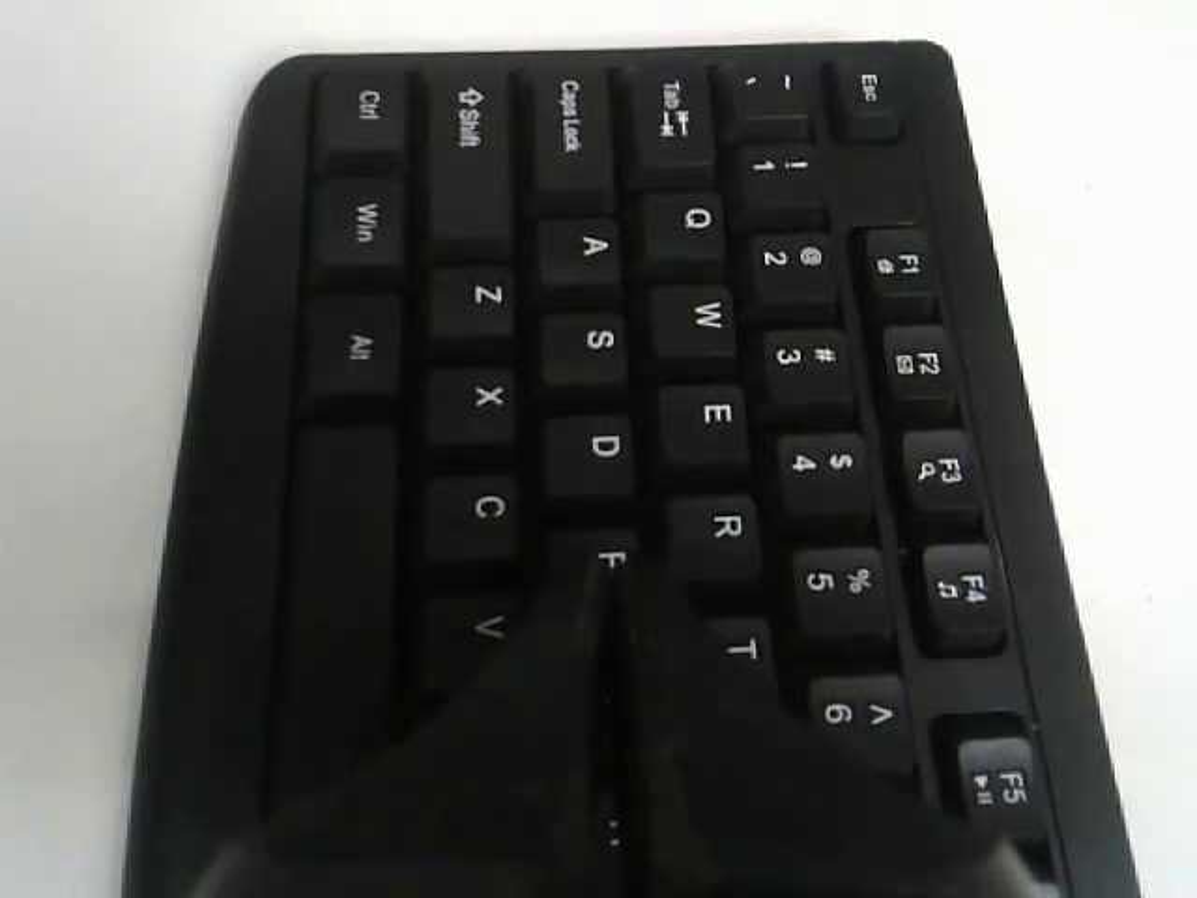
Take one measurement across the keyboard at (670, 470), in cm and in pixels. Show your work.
Real size ≈ 14.2 cm
Opposite edges: (178, 470), (1040, 470)
Size in the image = 1040 - 178 = 862 px
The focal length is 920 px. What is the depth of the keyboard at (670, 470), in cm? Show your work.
Distance from the camera = focal length * real size / size in the image = 920 * 14.2 / 862 = 15.2 cm
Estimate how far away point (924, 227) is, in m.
0.170
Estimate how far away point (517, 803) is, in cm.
6.1
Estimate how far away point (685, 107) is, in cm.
17.3
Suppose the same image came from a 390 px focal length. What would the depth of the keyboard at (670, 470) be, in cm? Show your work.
Distance from the camera = focal length * real size / size in the image = 390 * 14.2 / 862 = 6.4 cm
